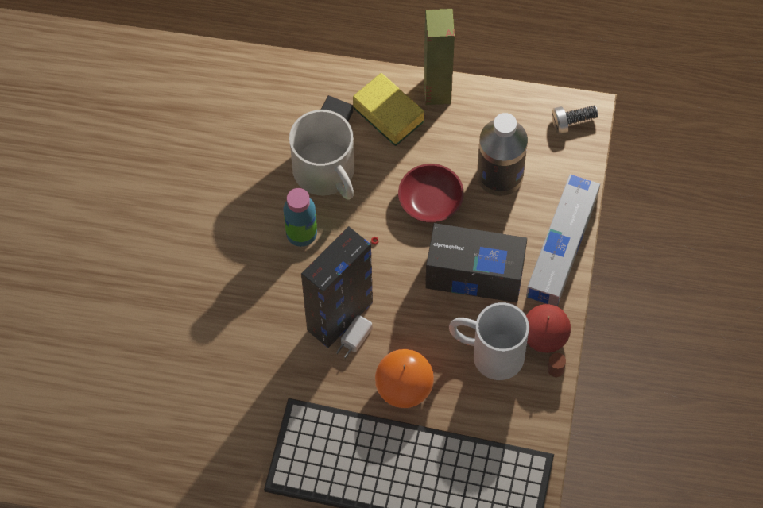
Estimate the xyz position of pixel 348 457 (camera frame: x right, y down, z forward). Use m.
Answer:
(-0.043, 0.266, 2.624)

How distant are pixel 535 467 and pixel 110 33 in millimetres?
896

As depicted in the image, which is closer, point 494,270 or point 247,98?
point 494,270

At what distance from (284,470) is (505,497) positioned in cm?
28.7

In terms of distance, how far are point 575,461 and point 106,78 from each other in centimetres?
119.2

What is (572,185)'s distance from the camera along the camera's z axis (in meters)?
2.77

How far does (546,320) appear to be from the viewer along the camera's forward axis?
8.711 feet

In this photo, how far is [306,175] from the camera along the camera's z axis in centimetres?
276.1

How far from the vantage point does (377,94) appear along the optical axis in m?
2.83

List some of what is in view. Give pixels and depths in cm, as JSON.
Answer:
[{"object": "bowl", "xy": [431, 193], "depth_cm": 279.9}, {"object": "sponge", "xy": [388, 109], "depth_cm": 282.3}]

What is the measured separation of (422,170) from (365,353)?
0.28 m

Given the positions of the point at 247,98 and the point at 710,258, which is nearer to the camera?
the point at 247,98

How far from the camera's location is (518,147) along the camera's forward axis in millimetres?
2703

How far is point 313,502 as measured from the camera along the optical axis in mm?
2610

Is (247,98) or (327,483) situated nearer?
(327,483)

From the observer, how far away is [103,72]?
2891 mm

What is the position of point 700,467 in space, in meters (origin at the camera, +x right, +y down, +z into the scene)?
(0.567, 0.381, 3.577)

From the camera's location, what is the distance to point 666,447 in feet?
11.79
